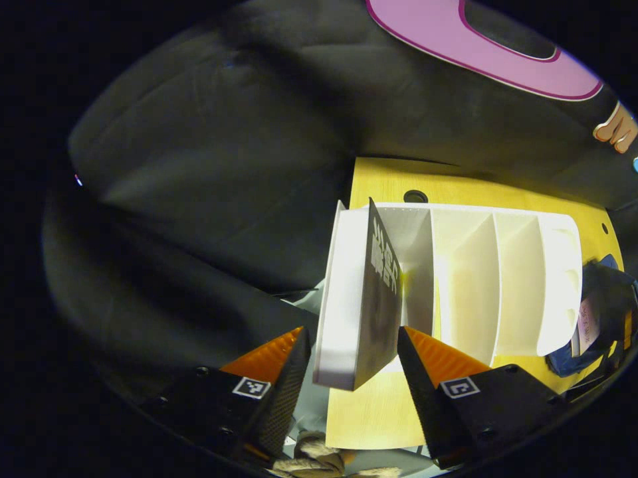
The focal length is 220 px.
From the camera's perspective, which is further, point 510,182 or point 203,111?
point 510,182

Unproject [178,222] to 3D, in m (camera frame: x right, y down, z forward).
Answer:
(-0.233, -0.032, 0.294)

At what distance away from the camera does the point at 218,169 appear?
0.281 meters

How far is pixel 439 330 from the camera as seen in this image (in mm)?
301

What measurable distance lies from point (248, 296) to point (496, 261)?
0.500 meters

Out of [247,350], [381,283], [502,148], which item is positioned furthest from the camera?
[247,350]

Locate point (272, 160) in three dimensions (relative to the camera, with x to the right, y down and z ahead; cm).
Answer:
(-8.4, -14.9, 33.6)

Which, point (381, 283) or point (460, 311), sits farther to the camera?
point (460, 311)

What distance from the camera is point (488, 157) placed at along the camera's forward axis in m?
0.295

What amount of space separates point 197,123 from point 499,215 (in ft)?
1.332

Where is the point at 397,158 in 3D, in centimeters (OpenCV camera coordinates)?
(18.4, -22.8, 46.2)

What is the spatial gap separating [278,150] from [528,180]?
0.566m

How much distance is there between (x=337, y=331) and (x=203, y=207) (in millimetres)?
302

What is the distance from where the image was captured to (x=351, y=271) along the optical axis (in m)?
0.140

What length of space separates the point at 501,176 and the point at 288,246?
0.583 metres

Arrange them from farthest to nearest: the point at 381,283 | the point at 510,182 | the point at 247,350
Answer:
1. the point at 247,350
2. the point at 510,182
3. the point at 381,283

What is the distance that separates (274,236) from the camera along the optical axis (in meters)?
0.493

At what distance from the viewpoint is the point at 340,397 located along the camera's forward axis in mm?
267

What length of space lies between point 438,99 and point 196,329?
24.49 inches

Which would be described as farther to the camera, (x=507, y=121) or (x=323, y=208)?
(x=323, y=208)

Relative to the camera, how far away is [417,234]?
0.248 metres

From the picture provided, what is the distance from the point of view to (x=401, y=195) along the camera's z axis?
1.425ft

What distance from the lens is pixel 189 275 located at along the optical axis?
1.143 ft
